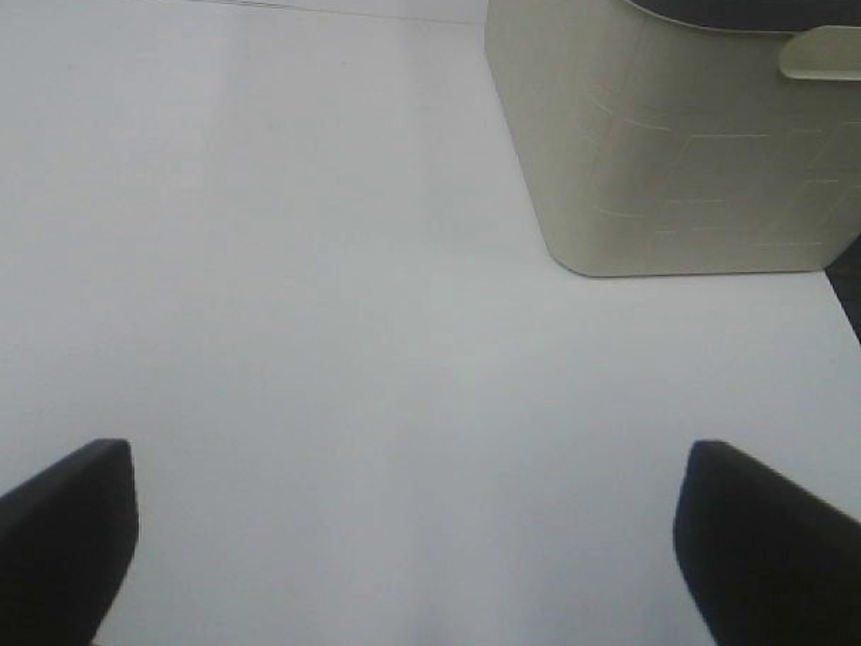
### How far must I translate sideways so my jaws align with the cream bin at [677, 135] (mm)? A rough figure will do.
right 146 mm

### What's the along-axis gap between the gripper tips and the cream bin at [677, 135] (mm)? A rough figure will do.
roughly 276 mm

